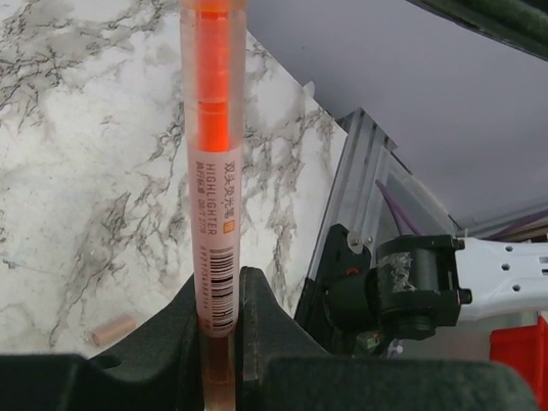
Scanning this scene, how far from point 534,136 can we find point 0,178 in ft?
2.087

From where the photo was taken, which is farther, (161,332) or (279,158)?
(279,158)

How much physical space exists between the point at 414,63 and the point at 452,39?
0.173ft

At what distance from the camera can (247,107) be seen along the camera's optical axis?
50.9 centimetres

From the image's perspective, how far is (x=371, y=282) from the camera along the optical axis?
43.8 cm

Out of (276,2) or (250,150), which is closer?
(250,150)

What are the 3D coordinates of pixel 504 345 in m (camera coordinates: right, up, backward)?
(0.355, -0.216, -0.694)

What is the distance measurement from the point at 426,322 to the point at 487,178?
0.397 metres

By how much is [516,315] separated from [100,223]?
2.530ft

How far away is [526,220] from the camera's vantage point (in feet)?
2.280

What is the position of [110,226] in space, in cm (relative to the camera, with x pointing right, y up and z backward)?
(-13.1, -1.7, -34.8)

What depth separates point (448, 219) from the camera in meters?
0.763

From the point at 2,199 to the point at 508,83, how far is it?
577 millimetres

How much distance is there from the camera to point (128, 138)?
38.6 cm

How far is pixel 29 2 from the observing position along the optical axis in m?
0.364

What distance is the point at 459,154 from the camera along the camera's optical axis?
0.680 meters

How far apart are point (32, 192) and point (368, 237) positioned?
1.328 feet

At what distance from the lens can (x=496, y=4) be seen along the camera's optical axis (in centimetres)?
7.1

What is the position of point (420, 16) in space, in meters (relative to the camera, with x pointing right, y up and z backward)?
(0.173, 0.224, -0.543)

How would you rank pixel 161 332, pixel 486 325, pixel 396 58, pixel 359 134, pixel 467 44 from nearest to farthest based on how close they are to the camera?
pixel 161 332 < pixel 467 44 < pixel 396 58 < pixel 359 134 < pixel 486 325

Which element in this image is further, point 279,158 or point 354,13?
point 354,13

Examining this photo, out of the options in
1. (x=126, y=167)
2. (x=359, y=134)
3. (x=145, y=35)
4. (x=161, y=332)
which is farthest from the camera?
(x=359, y=134)

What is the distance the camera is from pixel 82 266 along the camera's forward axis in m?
0.322
